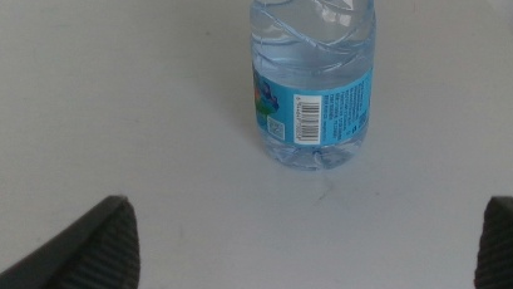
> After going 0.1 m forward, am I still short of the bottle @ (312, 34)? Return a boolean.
true
